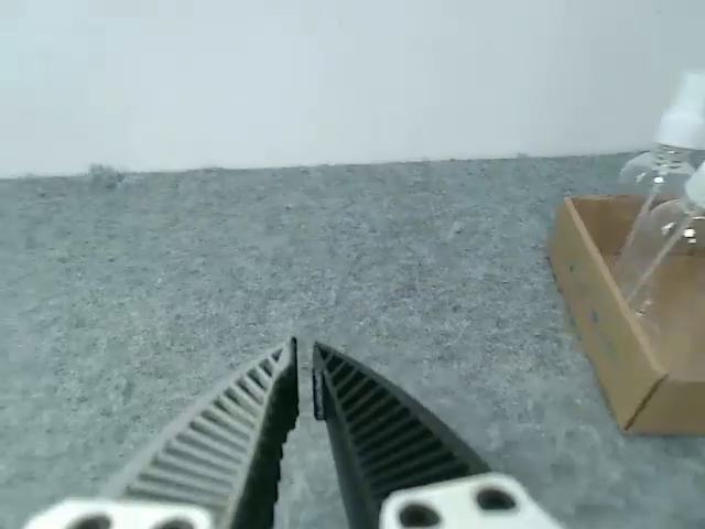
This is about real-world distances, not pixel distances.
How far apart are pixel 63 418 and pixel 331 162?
354 mm

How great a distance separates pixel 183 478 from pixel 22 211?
43.9 cm

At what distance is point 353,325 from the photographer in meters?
0.34

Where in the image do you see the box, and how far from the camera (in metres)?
[599,320], 0.312 metres

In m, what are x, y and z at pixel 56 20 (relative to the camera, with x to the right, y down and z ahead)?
(-0.252, -0.214, 0.425)

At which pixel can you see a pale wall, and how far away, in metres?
(329, 78), 0.483 metres

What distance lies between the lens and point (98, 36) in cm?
43.8

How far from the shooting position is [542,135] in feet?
1.77

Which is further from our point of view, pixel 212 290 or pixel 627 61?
pixel 627 61

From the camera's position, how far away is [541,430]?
28.5cm

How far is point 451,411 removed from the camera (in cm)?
29.4

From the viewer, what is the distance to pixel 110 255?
15.29 inches

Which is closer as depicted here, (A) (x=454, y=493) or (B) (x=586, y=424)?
(A) (x=454, y=493)

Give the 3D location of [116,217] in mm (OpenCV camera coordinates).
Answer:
(-198, -44, 421)

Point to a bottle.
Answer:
(661, 219)

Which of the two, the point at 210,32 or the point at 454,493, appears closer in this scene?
the point at 454,493

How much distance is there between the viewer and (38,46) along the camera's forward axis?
0.44 meters

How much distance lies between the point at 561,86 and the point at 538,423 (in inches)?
14.55

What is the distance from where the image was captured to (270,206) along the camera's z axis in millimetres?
437

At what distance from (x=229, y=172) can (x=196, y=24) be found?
0.13 metres
